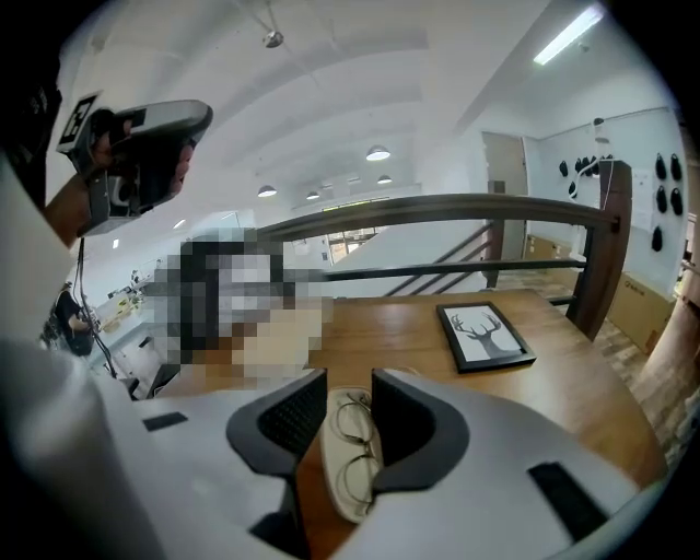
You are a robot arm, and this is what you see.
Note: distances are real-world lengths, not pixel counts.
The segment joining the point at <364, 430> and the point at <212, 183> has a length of 5.916 m.
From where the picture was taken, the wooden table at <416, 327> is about 0.350 m away.
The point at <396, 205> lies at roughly 0.446 m from the camera.
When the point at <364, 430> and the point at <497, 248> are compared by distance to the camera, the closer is the point at <364, 430>.
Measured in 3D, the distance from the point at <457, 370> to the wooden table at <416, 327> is 0.136 m.
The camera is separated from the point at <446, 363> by 0.245 m.
